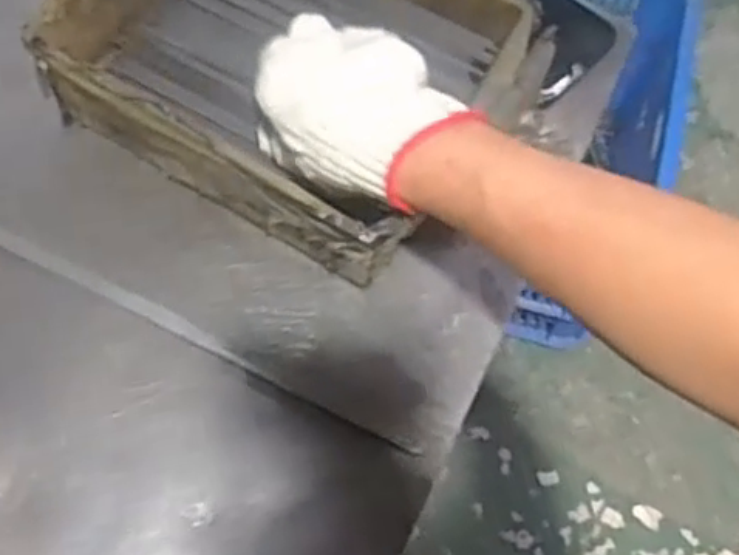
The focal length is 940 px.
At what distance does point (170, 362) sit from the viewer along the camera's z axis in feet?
1.648

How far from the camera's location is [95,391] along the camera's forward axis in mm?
495

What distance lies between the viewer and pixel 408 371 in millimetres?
514

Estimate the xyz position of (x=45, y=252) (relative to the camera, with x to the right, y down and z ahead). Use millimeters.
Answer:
(-186, -14, 524)

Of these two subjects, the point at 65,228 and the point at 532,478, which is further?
the point at 532,478

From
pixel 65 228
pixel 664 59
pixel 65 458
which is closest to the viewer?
pixel 65 458

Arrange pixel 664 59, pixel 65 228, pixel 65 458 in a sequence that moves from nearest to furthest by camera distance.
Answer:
pixel 65 458, pixel 65 228, pixel 664 59

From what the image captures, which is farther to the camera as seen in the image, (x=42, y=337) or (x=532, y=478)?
(x=532, y=478)

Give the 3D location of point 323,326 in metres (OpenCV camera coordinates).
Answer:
(-0.026, 0.027, 0.519)

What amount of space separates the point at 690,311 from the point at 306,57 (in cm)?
22.8

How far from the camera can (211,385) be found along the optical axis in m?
0.498

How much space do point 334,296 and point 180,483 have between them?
131 millimetres

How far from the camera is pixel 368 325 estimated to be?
52.3 centimetres

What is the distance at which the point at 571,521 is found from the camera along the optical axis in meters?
1.185

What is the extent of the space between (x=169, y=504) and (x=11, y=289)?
15.0 cm

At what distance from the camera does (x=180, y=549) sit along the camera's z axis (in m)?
0.468

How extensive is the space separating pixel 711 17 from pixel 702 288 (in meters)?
1.270

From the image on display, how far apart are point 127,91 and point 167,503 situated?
21.5 cm

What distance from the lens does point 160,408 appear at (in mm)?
493

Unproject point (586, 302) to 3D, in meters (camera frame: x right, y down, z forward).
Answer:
(0.088, 0.010, 0.400)

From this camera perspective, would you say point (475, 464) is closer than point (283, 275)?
No

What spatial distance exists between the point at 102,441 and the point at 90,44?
234mm

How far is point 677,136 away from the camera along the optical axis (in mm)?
1068
